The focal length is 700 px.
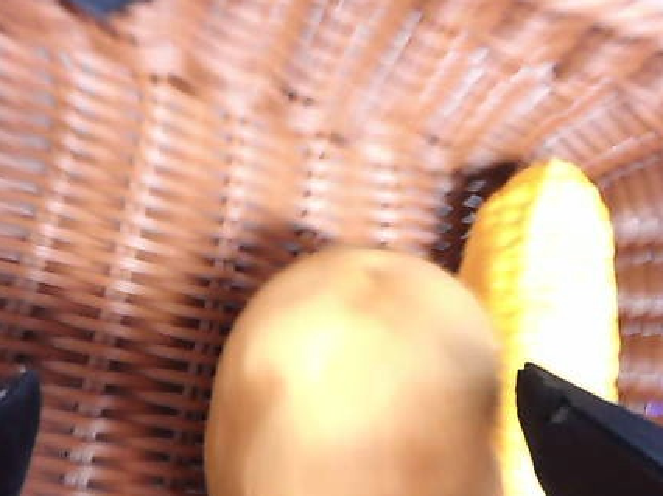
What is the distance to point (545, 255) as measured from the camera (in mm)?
180

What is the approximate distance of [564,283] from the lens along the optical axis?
18.0 cm

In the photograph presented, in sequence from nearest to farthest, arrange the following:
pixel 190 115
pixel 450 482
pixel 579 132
pixel 450 482
pixel 190 115
pixel 579 132

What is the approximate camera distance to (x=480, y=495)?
0.378 ft

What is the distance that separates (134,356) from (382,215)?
76 mm

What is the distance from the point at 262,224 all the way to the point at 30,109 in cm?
6.2

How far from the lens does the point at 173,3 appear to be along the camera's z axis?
0.532 ft

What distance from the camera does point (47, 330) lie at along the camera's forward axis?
157 millimetres

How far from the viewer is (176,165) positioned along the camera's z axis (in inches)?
6.86

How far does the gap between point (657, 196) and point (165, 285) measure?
13.6cm

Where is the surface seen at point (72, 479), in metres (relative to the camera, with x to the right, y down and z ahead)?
(-0.059, 0.053, 0.157)

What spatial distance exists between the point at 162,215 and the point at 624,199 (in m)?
0.130

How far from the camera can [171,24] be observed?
16.5 centimetres

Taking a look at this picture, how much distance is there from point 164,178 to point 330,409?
83 millimetres

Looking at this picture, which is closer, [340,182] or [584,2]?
[584,2]

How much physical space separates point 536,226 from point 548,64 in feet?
0.131

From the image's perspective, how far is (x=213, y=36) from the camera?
0.552 ft

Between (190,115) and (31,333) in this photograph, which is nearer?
(31,333)

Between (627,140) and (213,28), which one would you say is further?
(627,140)

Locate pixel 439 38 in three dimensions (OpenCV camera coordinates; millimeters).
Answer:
(26, -50, 172)

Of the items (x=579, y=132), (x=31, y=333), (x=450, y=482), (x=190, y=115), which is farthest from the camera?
(x=579, y=132)

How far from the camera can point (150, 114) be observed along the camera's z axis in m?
0.173

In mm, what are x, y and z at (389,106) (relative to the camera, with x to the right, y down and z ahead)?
(15, -37, 188)
